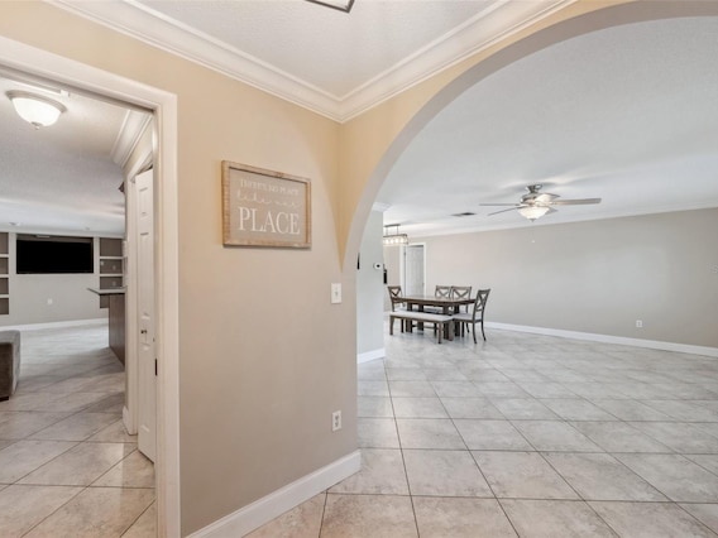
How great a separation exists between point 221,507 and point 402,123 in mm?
2161

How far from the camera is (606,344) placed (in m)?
5.76

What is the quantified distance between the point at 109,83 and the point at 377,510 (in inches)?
95.3

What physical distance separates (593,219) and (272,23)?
6683 millimetres

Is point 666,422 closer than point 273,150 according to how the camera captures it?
No

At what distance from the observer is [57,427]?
2634 millimetres

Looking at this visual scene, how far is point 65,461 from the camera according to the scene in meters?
2.18

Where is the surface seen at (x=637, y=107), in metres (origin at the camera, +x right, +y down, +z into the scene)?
(1.91, -1.10, 2.19)

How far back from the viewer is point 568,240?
20.6 ft

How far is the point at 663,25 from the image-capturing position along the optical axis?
4.80ft

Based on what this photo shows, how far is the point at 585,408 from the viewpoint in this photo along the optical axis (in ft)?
10.3

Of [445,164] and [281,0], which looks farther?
[445,164]

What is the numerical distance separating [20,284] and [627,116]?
10438 mm

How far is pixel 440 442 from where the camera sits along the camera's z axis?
2489 millimetres

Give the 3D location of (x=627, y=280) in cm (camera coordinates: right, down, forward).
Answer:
(472, 22, 562)

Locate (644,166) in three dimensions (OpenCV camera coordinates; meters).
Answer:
(3.01, -1.09, 3.38)

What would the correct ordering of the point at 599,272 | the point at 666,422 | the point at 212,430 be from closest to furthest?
the point at 212,430 < the point at 666,422 < the point at 599,272

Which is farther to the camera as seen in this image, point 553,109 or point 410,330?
point 410,330

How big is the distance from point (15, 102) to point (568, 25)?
2643 millimetres

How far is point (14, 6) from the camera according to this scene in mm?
1038

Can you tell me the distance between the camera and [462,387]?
145 inches

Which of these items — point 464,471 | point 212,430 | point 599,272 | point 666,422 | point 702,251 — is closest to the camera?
point 212,430

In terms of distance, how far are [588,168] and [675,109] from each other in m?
1.24
